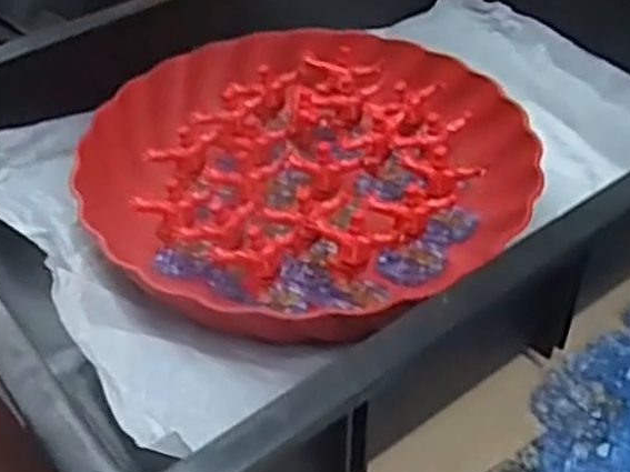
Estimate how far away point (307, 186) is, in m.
0.464
